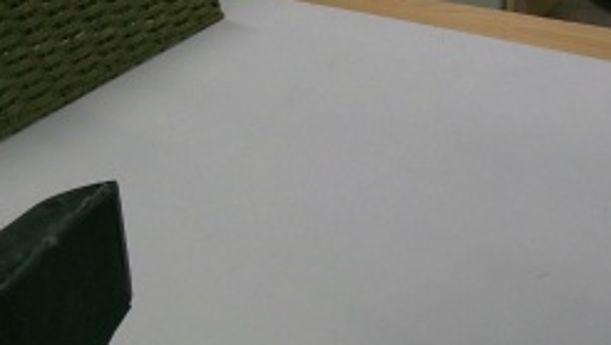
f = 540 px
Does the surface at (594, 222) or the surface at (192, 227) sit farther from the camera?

surface at (192, 227)

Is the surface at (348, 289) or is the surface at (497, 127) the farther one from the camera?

surface at (497, 127)

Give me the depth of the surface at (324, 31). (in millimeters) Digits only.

517

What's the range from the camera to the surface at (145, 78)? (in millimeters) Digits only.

497

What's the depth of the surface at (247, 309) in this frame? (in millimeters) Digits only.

277

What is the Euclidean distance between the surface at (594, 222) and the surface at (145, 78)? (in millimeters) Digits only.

386

